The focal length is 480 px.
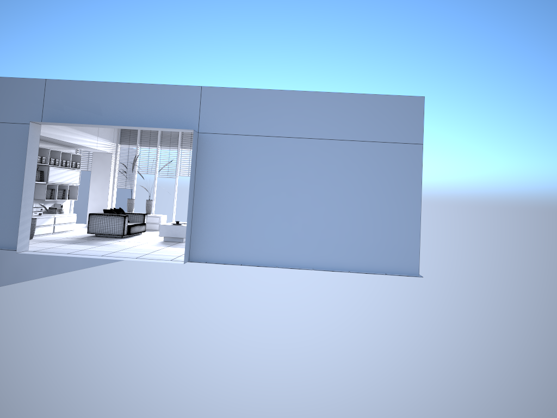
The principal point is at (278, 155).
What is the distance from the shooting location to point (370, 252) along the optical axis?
26.6ft

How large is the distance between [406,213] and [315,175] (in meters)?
1.66

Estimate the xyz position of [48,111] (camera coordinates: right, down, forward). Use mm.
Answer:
(-4113, -793, 8579)

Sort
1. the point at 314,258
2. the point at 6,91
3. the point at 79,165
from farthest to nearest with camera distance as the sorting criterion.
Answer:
the point at 79,165 → the point at 6,91 → the point at 314,258

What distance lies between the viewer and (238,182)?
8311 mm

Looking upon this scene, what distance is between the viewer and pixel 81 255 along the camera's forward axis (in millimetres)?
8166

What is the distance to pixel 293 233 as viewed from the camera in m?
8.19

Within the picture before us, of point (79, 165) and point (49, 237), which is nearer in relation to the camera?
point (49, 237)

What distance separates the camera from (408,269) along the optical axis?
8.04 meters

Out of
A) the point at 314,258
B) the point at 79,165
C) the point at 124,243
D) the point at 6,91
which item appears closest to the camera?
the point at 314,258

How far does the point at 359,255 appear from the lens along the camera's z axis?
8.10 meters

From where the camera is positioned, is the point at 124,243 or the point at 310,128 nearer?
the point at 310,128

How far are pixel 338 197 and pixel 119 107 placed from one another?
4160 millimetres

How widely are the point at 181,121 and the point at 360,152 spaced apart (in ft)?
10.4

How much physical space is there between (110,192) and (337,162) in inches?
347

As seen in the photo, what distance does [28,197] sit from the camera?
27.2ft

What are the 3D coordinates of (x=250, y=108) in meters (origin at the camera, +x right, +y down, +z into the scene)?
(-0.49, -0.83, 8.41)

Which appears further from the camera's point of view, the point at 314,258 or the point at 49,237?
the point at 49,237

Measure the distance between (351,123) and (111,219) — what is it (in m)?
6.31

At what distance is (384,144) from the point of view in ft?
27.1

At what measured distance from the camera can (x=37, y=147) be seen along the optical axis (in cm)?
849

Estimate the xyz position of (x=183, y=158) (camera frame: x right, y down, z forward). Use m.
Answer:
(-2.94, 0.09, 14.78)

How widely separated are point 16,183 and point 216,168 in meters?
3.56
